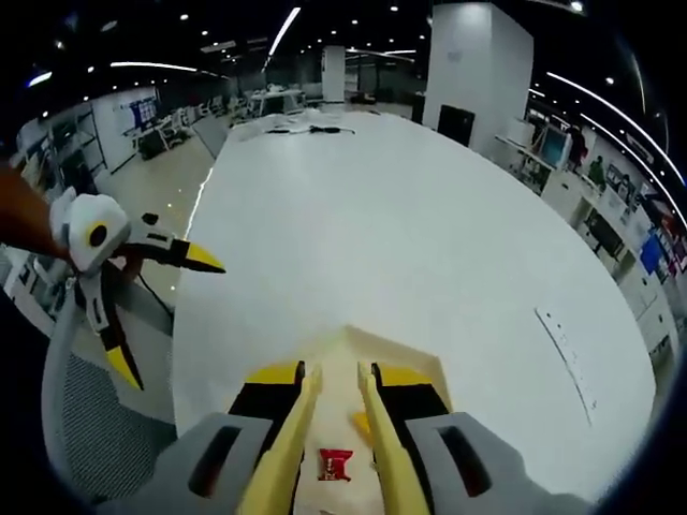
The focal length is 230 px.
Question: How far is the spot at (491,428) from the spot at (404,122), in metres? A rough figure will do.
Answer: Straight line: 1.56 m.

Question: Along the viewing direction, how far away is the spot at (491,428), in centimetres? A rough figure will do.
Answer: 17 cm from the camera.

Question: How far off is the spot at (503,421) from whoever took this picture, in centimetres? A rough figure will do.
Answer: Close to 18 cm.

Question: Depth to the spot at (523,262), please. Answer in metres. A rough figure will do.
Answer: It's 0.37 m away.

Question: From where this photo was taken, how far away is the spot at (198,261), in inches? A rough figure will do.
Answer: I'd say 8 in.

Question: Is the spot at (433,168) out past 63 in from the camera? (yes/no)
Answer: no

